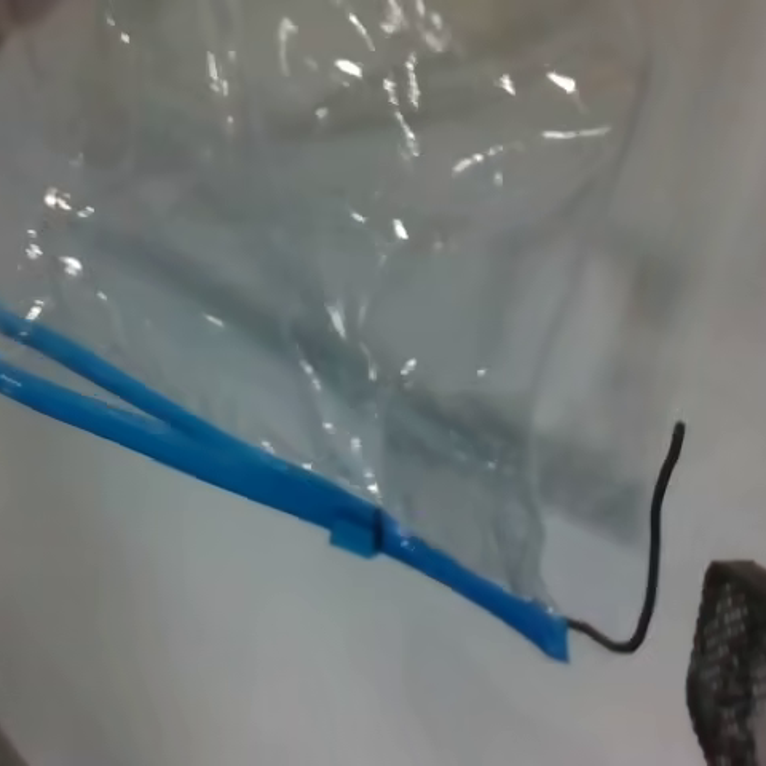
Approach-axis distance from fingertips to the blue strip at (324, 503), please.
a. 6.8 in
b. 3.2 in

b. 3.2 in

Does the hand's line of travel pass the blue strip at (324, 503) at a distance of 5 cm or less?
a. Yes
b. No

a. Yes

